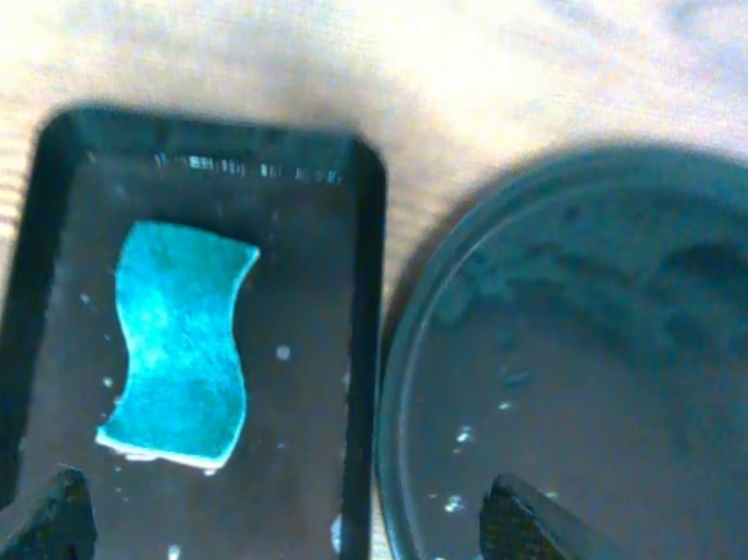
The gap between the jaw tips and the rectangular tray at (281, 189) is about twenty-seven centimetres.
